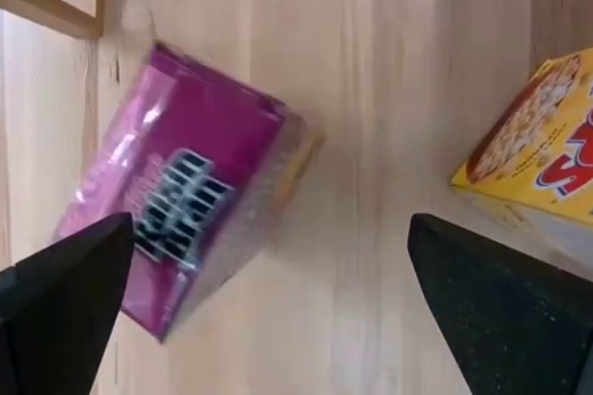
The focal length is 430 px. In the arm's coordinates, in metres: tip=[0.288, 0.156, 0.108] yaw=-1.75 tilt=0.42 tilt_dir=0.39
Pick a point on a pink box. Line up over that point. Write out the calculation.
Pink box: pixel (189, 188)
Going straight down, the gripper lands at: (312, 194)
Offset right in the picture ≈ -0.021 m
Offset up in the picture ≈ 0.011 m
Picture right, in the arm's axes = (cos(yaw), sin(yaw)) = (cos(-1.75), sin(-1.75)) = (-0.178, -0.984)
Picture up, in the arm's axes = (-sin(yaw), cos(yaw)) = (0.984, -0.178)
Move = offset right · picture right + offset up · picture up = -0.021 · (-0.178, -0.984) + 0.011 · (0.984, -0.178) = (0.015, 0.019) m
New position = tip + move = (0.288, 0.156) + (0.015, 0.019) = (0.303, 0.175) m
Distance to move = √(0.015² + 0.019²) = 0.024 m
Lined up before moving (within 0.02 m)? 0.024 ≥ 0.02, so no
